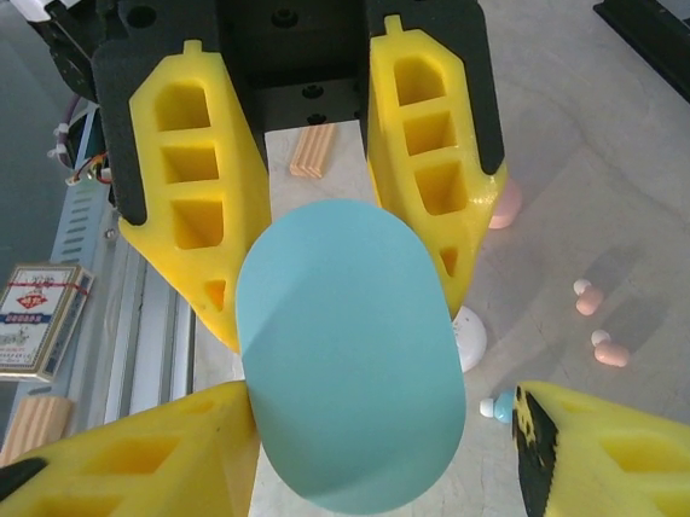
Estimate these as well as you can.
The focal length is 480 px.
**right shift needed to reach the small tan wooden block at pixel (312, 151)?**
no

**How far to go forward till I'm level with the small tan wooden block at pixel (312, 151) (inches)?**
approx. 13.9 inches

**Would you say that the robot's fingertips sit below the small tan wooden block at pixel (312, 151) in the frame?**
yes

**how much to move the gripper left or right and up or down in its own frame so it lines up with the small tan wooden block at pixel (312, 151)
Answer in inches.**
2.6 inches to the left, 2.2 inches down

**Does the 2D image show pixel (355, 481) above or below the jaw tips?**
below

